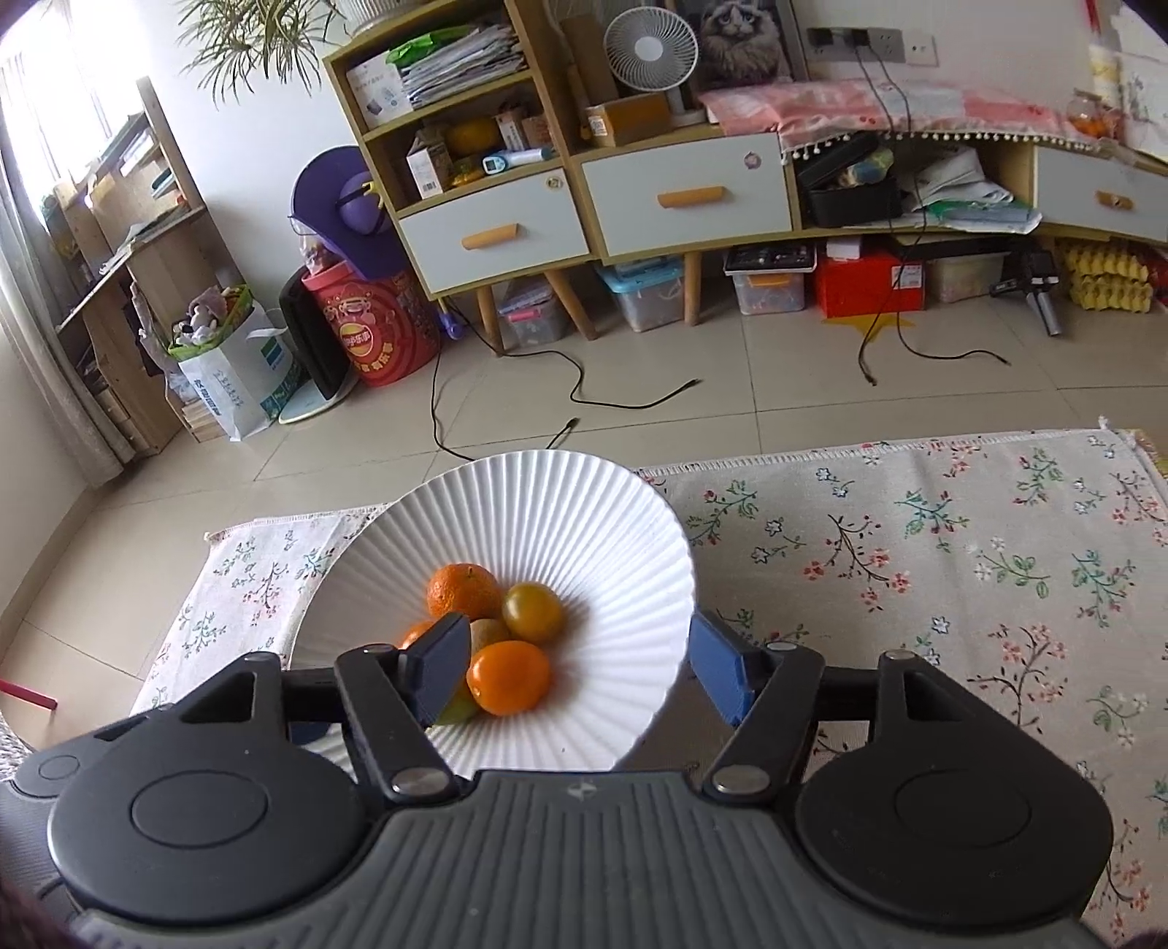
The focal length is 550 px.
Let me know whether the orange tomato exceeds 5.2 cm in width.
no
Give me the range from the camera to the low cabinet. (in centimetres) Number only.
87.1
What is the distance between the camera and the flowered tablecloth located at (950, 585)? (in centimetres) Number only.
21.5
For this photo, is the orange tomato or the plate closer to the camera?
orange tomato
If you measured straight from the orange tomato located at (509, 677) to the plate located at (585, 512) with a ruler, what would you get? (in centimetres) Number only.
9.5
